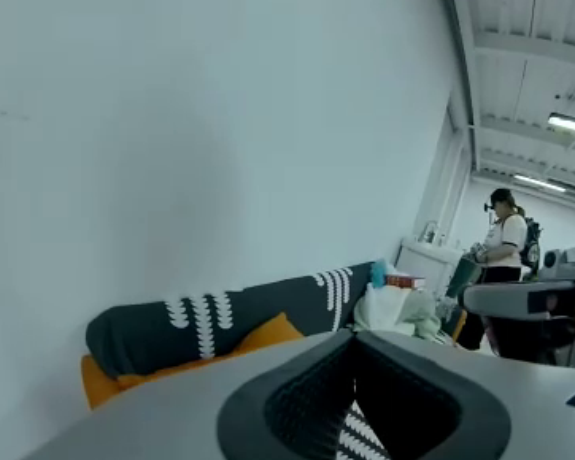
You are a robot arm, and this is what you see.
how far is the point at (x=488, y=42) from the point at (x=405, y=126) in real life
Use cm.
Roughly 124.2 cm.

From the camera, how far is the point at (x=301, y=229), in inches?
Roughly 34.7 in.

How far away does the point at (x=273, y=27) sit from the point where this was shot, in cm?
Roughly 54.0 cm.

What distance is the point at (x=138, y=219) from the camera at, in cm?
Roughly 50.3 cm.

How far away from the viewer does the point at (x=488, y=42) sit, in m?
Roughly 1.151 m.

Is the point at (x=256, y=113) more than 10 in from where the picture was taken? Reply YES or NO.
YES.

